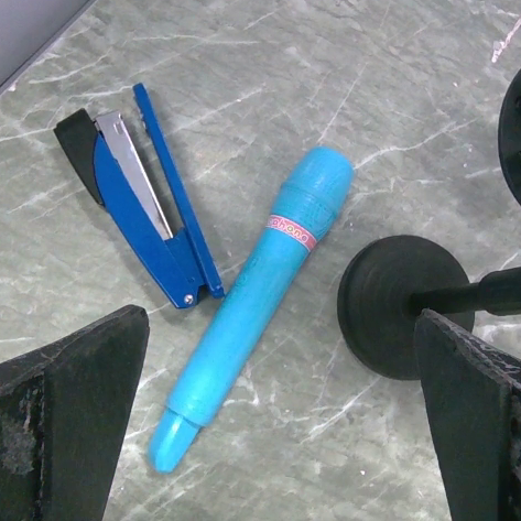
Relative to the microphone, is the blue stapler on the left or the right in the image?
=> Left.
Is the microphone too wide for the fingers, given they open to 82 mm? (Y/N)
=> N.
